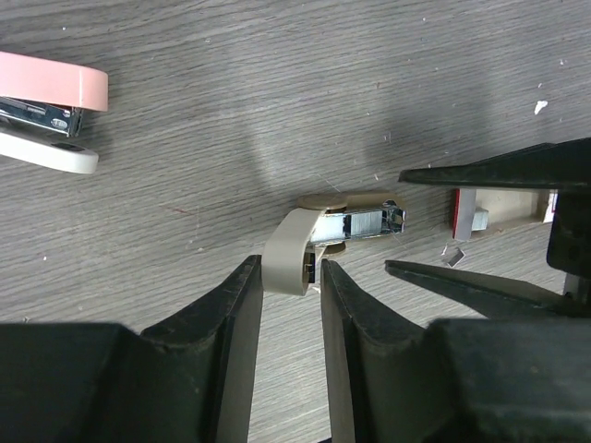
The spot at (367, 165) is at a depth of 20.2 cm.
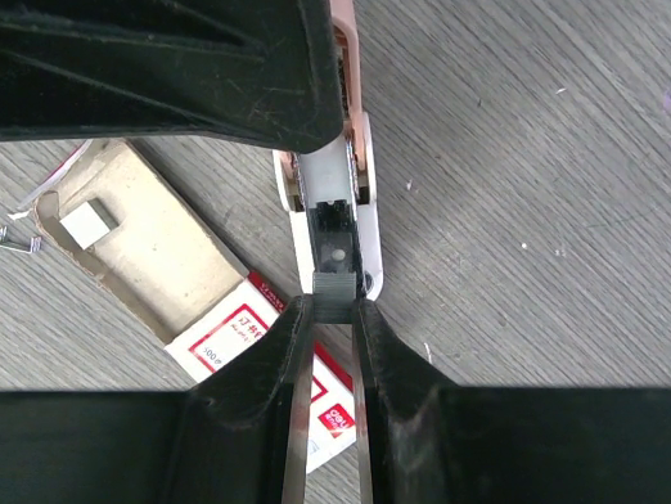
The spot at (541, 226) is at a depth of 16.9 cm.
